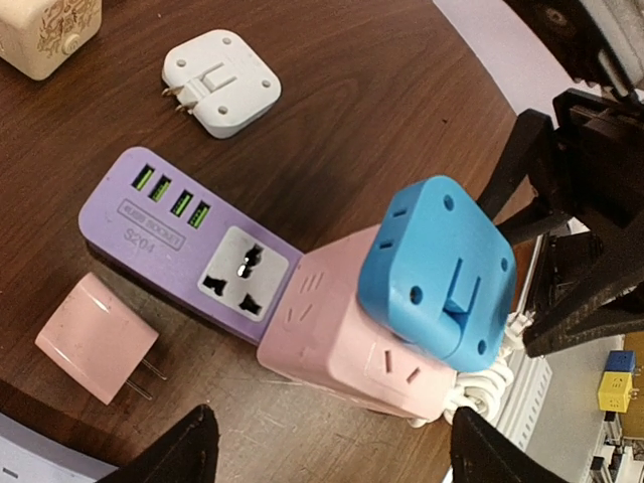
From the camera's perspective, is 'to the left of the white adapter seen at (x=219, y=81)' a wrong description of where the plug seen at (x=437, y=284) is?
yes

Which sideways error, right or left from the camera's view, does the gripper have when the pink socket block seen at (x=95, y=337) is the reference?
right

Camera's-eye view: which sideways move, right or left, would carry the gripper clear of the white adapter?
right

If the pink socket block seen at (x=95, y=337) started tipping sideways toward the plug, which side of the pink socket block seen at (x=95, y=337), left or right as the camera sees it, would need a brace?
right

